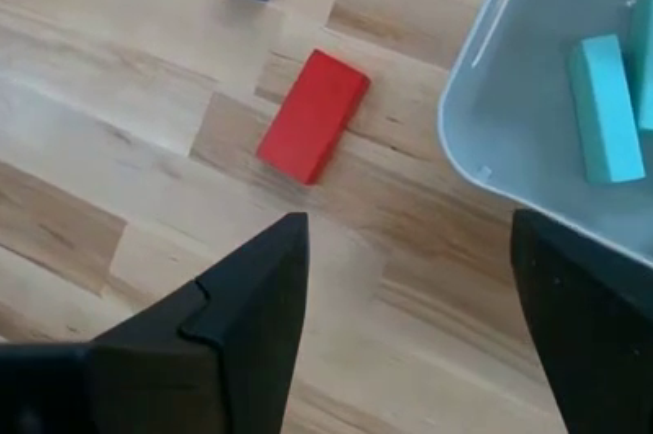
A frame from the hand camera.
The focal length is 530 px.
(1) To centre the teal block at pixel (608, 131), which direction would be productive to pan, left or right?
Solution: Right
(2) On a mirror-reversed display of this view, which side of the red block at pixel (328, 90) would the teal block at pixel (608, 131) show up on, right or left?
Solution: Left
